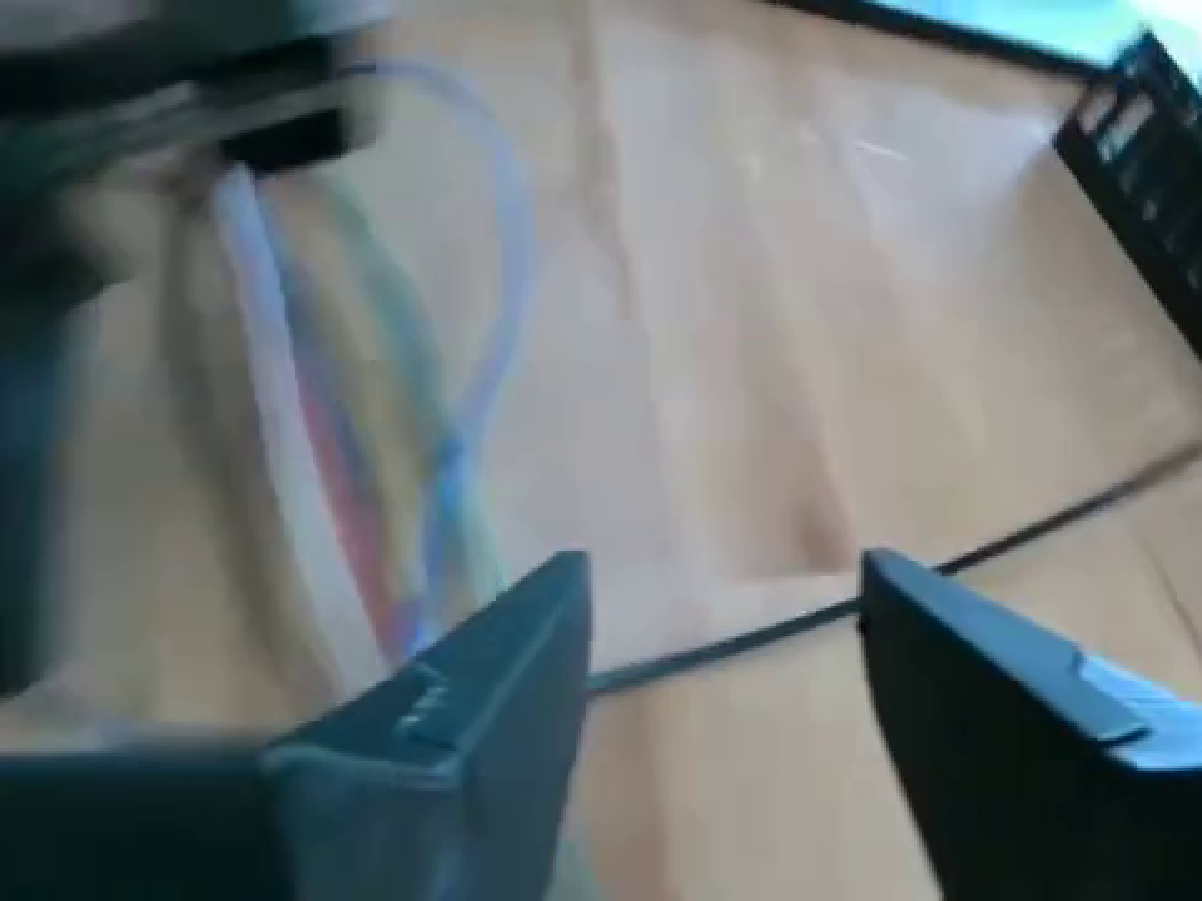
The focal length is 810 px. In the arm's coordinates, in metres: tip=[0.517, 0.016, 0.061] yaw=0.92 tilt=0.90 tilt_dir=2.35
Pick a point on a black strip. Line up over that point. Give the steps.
Black strip: pixel (632, 677)
Going straight down, the gripper lands at: (642, 712)
Error right in the image ~ -0.003 m
Error up in the image ~ 0.008 m
Image right, in the arm's axes = (cos(yaw), sin(yaw)) = (cos(0.92), sin(0.92)) = (0.606, 0.796)
Image up, in the arm's axes = (-sin(yaw), cos(yaw)) = (-0.796, 0.606)
Move = error right * image right + error up * image up = -0.003 * (0.606, 0.796) + 0.008 * (-0.796, 0.606) = (-0.008, 0.002) m
Goal = tip + move = (0.517, 0.016) + (-0.008, 0.002) = (0.509, 0.018) m
Length of the move = sqrt((-0.008)**2 + 0.002**2) = 0.008 m
Lined up before the move (within 0.02 m)? 0.008 < 0.02, so yes
